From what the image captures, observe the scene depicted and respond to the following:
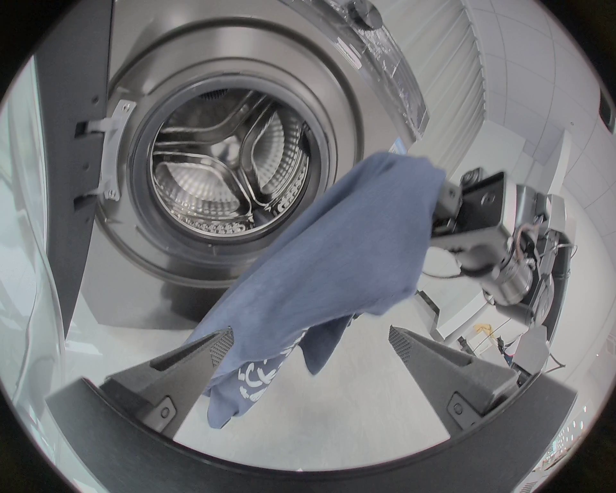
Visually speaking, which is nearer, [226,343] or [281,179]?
[226,343]

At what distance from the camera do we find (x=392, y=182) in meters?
0.109

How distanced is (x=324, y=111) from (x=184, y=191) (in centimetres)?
46.9

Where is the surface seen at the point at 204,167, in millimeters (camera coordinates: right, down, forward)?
(-311, -239, 425)

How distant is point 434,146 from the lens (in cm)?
117.5

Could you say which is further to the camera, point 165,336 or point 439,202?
point 165,336

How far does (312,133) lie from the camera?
0.773ft

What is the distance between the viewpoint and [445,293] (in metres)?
1.862

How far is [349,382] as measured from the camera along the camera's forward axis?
0.576 m

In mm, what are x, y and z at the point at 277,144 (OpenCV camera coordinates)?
(-99, -337, 494)

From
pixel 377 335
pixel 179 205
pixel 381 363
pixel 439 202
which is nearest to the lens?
pixel 439 202

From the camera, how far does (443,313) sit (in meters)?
1.621

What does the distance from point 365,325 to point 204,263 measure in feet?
3.260

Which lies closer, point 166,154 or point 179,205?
point 166,154

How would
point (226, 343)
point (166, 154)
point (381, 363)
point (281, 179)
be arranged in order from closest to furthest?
point (226, 343), point (166, 154), point (281, 179), point (381, 363)

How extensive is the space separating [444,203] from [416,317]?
6.287 ft

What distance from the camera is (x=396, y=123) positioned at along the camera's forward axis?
27.5 centimetres

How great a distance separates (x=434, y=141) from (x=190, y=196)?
1.879 metres

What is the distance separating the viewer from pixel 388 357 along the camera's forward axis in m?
0.823

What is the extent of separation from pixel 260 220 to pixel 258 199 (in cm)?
9.7

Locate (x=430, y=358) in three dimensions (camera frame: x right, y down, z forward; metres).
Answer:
(0.056, 0.051, 0.056)

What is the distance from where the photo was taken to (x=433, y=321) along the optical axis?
1702 millimetres

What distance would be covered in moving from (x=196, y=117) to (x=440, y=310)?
2924mm
